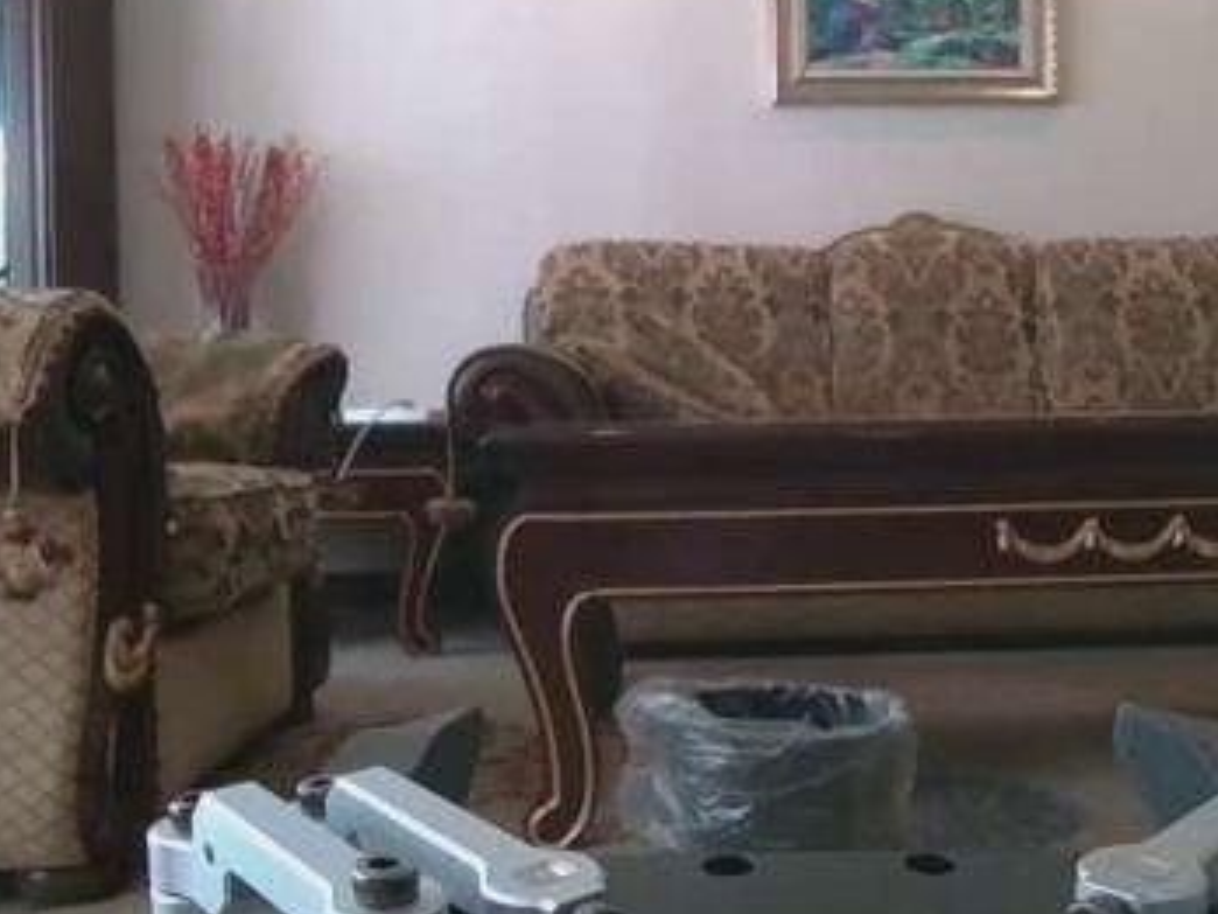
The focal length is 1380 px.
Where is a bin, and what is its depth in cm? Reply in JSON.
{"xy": [764, 761], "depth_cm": 110.3}
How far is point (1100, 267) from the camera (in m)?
3.51
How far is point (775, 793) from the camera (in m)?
1.10
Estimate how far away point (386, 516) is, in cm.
279.1
